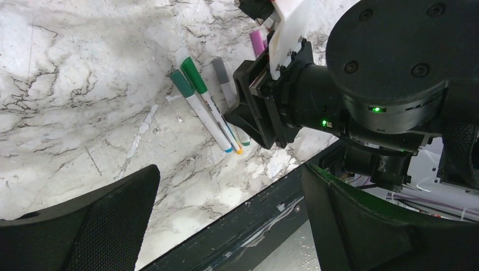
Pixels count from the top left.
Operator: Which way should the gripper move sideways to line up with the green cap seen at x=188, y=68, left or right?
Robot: left
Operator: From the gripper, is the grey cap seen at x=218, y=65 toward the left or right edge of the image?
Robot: left
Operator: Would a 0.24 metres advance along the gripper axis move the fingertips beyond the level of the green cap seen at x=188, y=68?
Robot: yes
